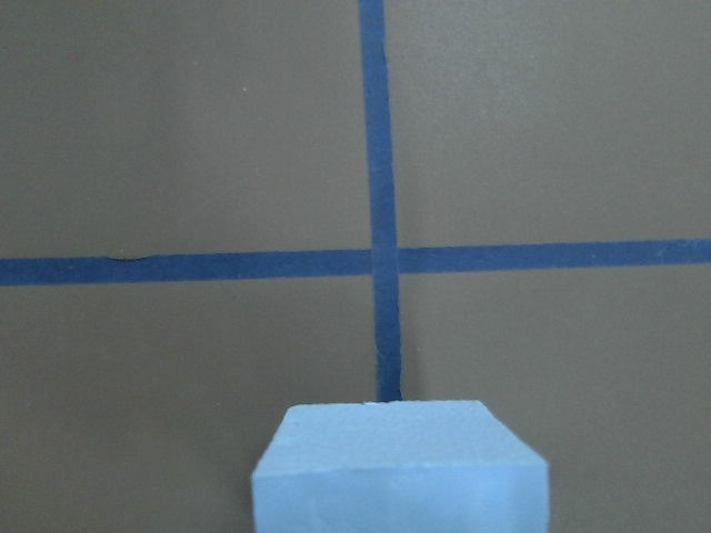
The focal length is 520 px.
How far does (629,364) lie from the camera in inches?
7.92

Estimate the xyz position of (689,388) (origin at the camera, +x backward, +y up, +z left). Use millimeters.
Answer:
(-202, -47, -131)

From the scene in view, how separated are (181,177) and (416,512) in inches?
5.85

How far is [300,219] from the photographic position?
0.648 feet

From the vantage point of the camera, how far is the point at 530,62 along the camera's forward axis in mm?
207

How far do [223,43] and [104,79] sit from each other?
4.7 centimetres

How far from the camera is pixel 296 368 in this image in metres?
0.194

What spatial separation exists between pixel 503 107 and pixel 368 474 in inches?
6.25

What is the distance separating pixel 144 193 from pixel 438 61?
125 mm

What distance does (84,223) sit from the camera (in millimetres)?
193

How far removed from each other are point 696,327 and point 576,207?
0.067 meters

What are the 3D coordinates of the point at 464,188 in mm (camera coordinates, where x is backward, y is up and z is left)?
(-202, 32, -43)

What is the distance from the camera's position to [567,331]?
0.201m

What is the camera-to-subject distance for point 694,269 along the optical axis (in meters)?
0.206

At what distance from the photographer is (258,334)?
0.636 ft

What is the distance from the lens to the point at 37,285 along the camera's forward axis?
190mm

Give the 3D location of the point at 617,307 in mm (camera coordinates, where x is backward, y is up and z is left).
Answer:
(-203, -15, -103)

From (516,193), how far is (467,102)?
4.1 centimetres
